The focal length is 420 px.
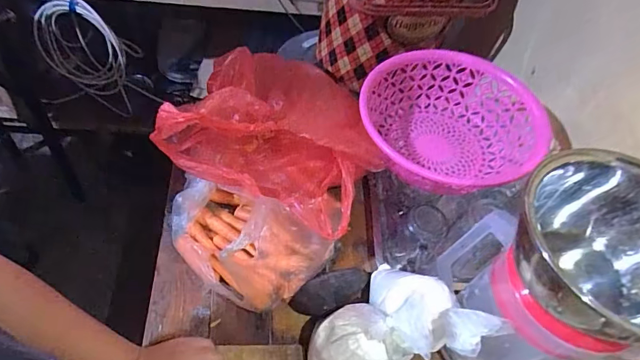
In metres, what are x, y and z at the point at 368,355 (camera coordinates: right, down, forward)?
(0.051, 0.194, 0.472)

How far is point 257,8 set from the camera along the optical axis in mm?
1169

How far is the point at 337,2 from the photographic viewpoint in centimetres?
86.0

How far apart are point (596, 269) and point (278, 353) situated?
36.7cm

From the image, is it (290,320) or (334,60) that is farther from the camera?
(334,60)

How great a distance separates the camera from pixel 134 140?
4.802 feet

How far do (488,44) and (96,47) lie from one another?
1039 millimetres

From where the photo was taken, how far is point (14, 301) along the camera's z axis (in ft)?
1.176

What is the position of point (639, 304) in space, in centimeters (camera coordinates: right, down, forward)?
(28.2, 11.2, 41.0)

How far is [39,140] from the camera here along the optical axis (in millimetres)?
1457

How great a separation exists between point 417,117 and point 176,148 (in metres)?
0.411

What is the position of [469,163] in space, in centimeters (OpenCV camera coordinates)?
(23.1, -2.6, 69.2)

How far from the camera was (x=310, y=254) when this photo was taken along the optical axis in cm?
60.4

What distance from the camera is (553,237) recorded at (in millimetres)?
465

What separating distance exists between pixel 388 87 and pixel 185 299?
46.0 centimetres

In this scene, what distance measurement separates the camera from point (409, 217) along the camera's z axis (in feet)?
2.127

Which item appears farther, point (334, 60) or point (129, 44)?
point (129, 44)

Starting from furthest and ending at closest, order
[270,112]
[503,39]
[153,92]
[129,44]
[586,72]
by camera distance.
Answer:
1. [153,92]
2. [129,44]
3. [503,39]
4. [586,72]
5. [270,112]

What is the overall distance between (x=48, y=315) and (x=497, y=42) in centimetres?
93.7

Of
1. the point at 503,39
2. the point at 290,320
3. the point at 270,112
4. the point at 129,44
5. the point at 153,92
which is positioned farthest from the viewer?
the point at 153,92

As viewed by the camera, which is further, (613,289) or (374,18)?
(374,18)

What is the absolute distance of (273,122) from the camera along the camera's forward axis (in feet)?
1.714

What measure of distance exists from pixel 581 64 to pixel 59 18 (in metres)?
1.224
